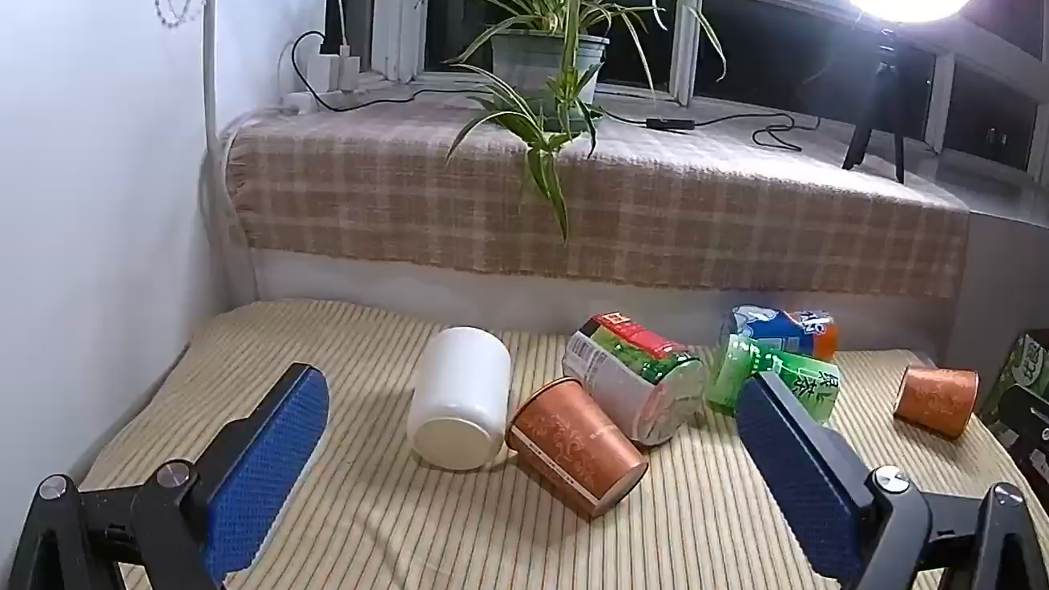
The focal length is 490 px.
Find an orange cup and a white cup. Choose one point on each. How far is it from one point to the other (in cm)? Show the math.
Orange cup: at (563, 435), depth ~ 31.1 cm
White cup: at (456, 425), depth ~ 32.1 cm
Gap across the image ~ 7.4 cm
Depth gap = 32.1 - 31.1 = 1.0 cm
Distance = sqrt(gap across the image**2 + depth gap**2) = sqrt(7.4**2 + 1.0**2) = 7.5 cm
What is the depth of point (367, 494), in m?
0.304
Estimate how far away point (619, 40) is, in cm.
119.4
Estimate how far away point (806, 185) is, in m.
0.474
